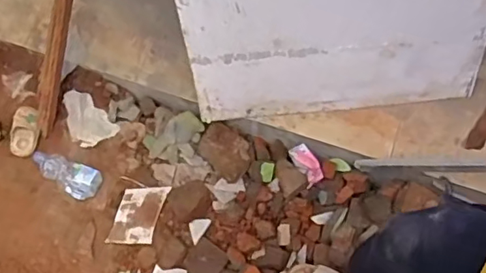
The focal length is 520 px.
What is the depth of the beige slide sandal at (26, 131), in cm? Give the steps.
Opposite edges: (24, 105), (24, 158)
True span ≈ 15.5 cm
Span in the image = 158 − 105 = 53 px
Depth = focal length × true span ÷ span in the image = 520 × 15.5 ÷ 53 = 152.1 cm
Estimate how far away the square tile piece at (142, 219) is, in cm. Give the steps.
Opposite edges: (106, 242), (170, 186)
True span ≈ 23.5 cm
Span in the image = √((170 − 106)² + (242 − 186)²) = 85 px
Depth = focal length × true span ÷ span in the image = 520 × 23.5 ÷ 85 = 143.8 cm
